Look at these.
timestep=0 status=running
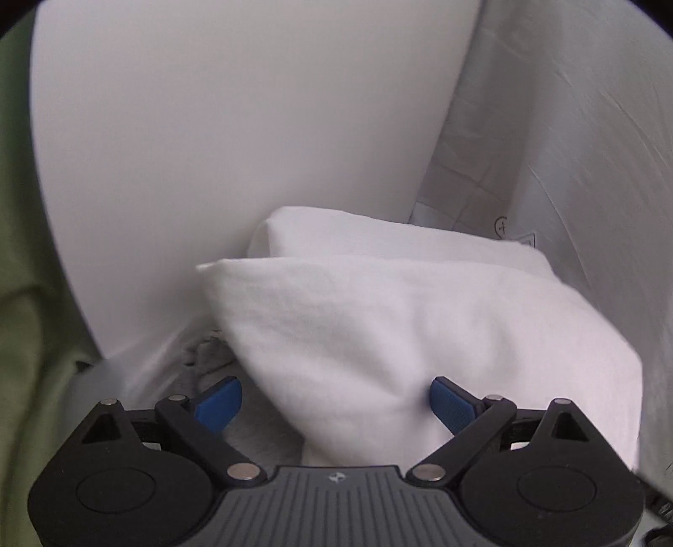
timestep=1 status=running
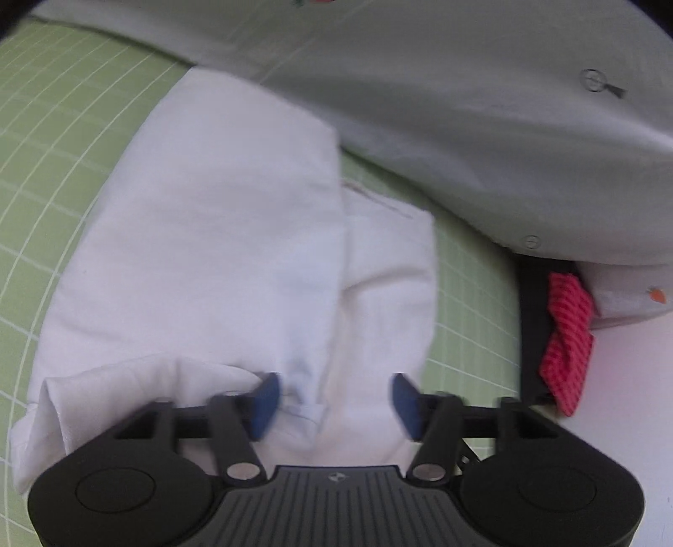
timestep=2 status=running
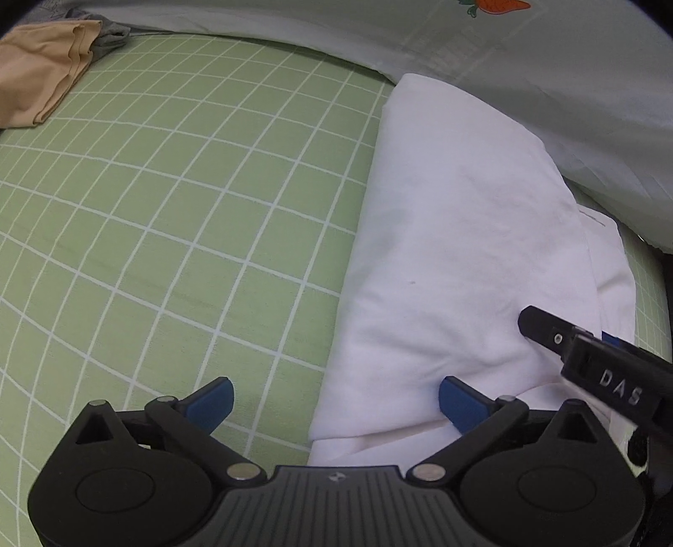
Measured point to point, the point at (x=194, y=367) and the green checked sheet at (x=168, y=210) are 4.2 inches apart.
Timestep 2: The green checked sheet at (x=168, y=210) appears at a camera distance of 7.1 inches.
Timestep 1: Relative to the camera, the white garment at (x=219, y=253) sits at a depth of 7.5 inches.
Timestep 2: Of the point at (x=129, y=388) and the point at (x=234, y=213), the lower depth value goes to the point at (x=129, y=388).
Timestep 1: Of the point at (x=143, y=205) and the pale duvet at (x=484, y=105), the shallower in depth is the point at (x=143, y=205).
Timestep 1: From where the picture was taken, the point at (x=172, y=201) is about 7.0 inches away.
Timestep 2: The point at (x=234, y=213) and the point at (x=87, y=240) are 4.2 inches apart.
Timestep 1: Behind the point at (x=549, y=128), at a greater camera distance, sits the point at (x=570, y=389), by 5.0 inches.
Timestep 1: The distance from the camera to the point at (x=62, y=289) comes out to 5.1 inches.
